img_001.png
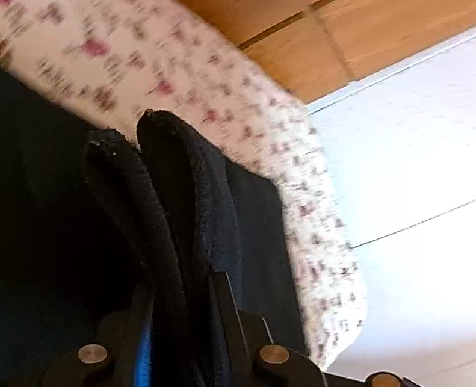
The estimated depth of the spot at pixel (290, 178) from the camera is 63.9 cm.
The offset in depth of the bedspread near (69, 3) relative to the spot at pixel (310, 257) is -31.4 cm.
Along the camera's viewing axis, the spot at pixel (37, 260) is 15.6 cm out.
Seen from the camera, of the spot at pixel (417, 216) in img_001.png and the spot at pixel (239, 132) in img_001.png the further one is the spot at pixel (417, 216) in img_001.png.
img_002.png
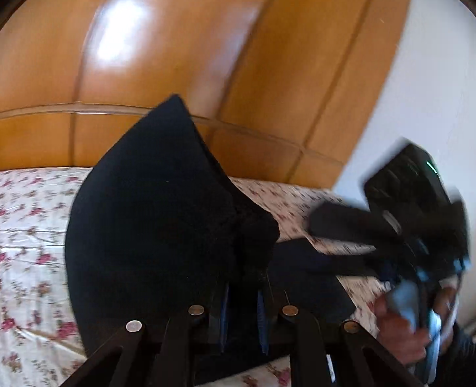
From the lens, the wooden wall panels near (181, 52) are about 39.4 cm away.
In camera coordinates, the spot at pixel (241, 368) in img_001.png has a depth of 7.7 cm.
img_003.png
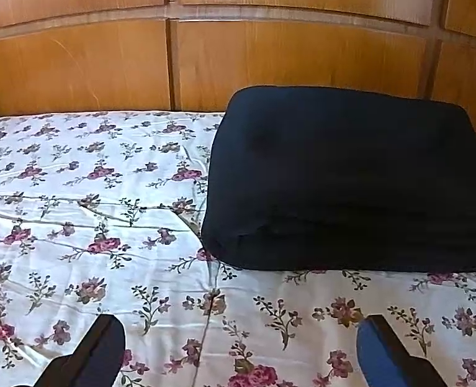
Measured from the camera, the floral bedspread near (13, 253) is 30.6 cm away.
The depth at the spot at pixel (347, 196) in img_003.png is 26.4 cm.
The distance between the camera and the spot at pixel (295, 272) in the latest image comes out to 28.7 cm.
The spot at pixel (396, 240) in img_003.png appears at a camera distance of 27.1 cm.
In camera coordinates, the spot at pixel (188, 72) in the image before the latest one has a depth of 43.4 cm.
